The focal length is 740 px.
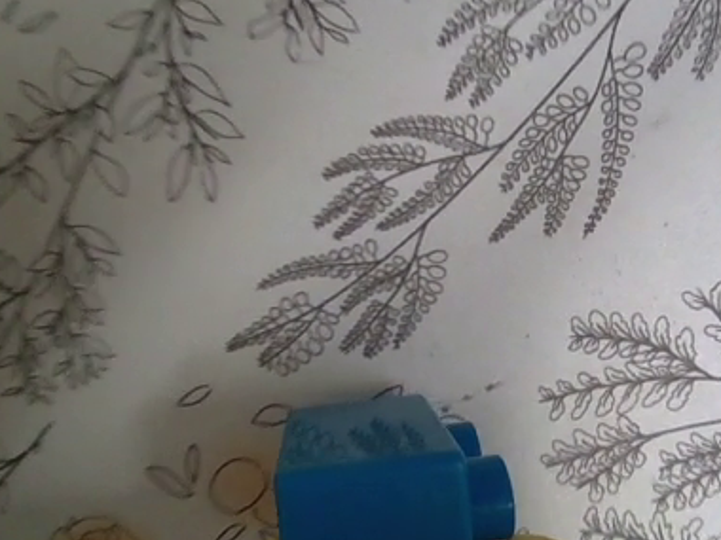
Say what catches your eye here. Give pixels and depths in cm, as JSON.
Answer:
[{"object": "blue lego", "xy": [376, 516], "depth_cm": 7.4}]

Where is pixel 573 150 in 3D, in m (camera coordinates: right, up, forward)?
(0.032, 0.018, 0.109)

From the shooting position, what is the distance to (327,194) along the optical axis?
0.360 feet

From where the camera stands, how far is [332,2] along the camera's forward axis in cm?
11.0

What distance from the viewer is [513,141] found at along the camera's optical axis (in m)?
0.11

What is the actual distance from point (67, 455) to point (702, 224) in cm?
10.1

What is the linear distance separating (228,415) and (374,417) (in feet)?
0.09

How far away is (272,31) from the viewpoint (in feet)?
0.36

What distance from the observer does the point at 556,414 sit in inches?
4.29

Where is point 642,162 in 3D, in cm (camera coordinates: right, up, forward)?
(4.2, 1.6, 10.9)

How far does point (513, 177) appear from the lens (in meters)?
0.11

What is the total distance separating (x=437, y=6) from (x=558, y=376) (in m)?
0.06

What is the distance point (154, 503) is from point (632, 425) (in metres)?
0.07

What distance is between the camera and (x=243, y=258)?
0.11 meters

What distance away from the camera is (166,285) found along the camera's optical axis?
110 millimetres
